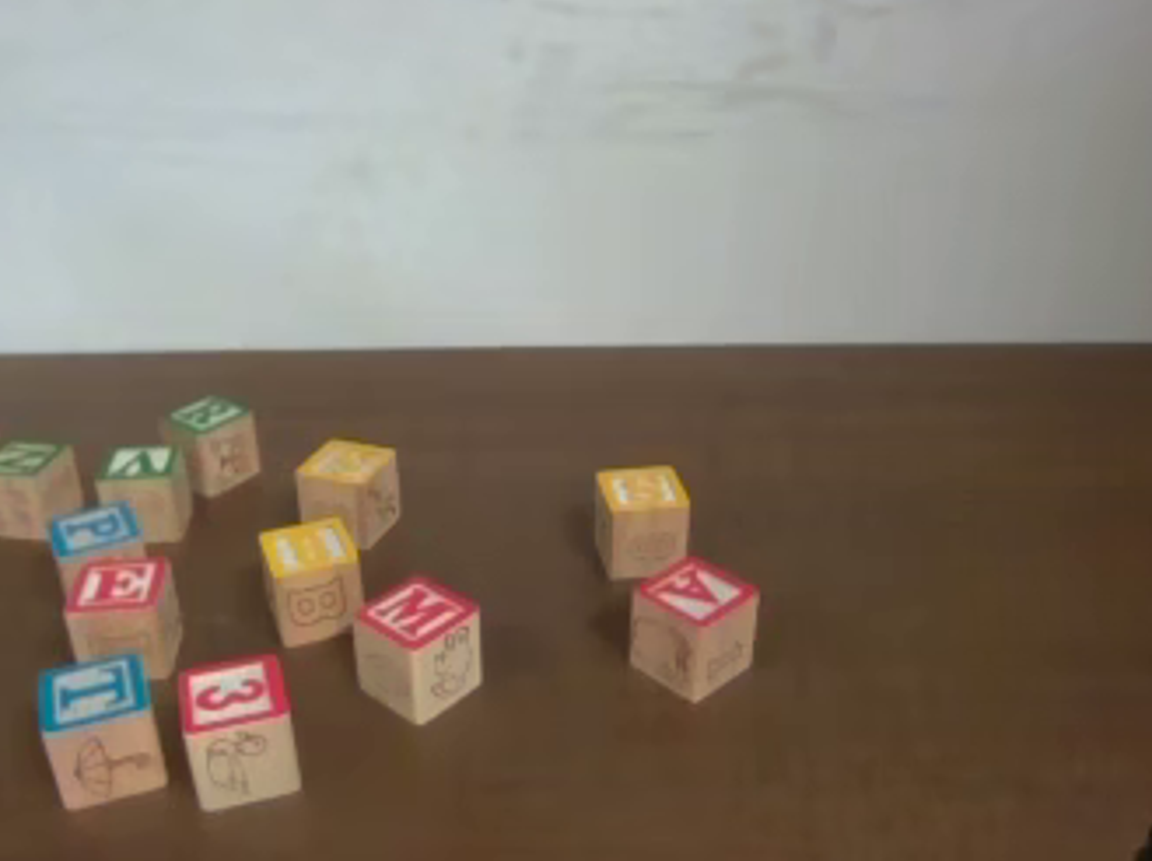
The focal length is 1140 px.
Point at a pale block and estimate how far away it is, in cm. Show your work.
Position in the image: (691, 603)
Opposite edges: (634, 603), (750, 653)
Apparent size = √((750 - 634)² + (653 - 603)²) = 126 px
True size ≈ 4.2 cm
Depth = focal length × true size / apparent size = 1140 × 4.2 / 126 = 38.0 cm
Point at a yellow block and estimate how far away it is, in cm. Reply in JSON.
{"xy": [309, 544], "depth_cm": 40.2}
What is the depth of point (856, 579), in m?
0.428
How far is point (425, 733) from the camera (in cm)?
36.0
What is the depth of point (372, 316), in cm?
62.5
